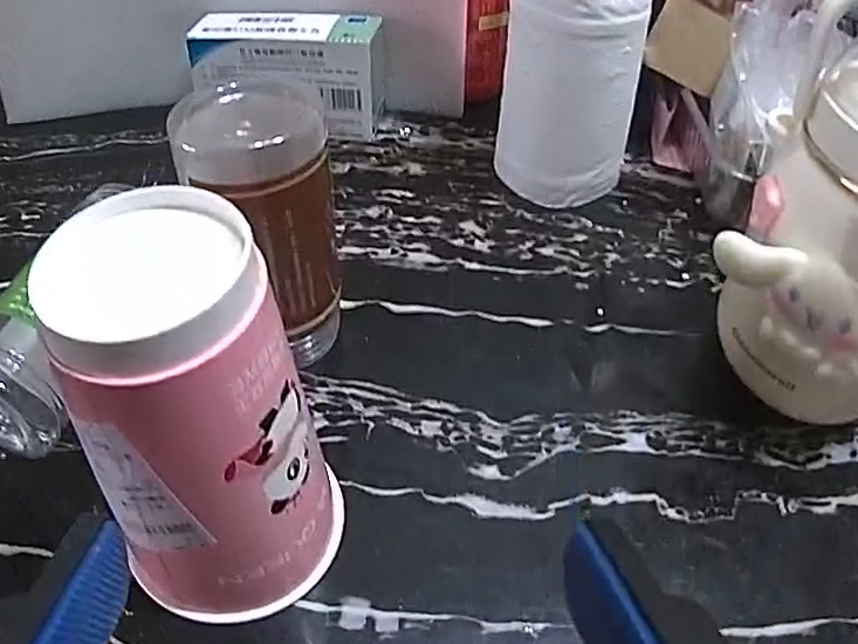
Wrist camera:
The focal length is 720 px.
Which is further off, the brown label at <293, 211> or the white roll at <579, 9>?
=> The white roll lies farther out.
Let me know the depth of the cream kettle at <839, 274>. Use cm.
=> 21.4 cm from the camera.
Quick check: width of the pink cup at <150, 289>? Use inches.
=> Around 2.5 in, I'd say.
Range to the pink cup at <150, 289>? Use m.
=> The pink cup at <150, 289> sits about 0.169 m away.
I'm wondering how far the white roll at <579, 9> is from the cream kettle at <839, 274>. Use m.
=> Roughly 0.178 m in a straight line.
